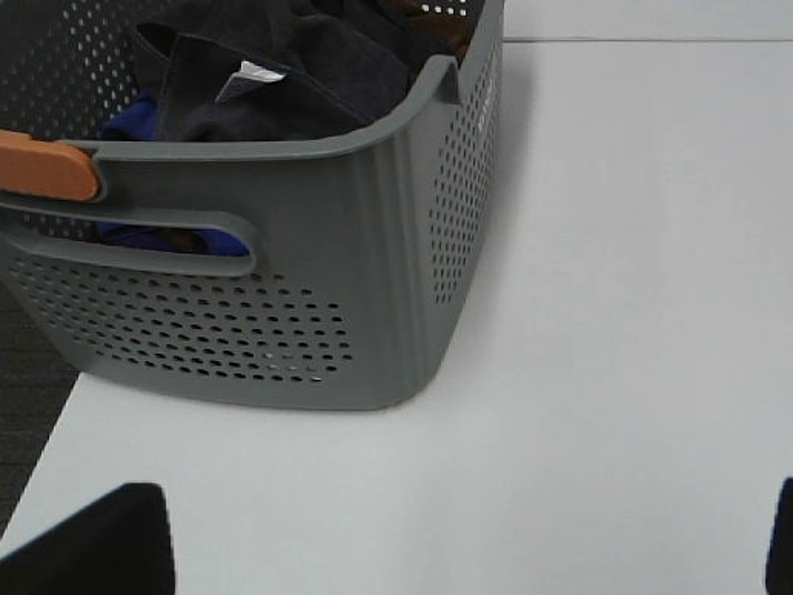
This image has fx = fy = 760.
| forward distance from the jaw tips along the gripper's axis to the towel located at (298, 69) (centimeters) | 41 |
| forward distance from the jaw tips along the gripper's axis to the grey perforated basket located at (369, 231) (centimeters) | 22 |
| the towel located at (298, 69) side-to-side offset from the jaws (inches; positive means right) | -4 |
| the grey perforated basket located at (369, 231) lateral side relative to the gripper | left |
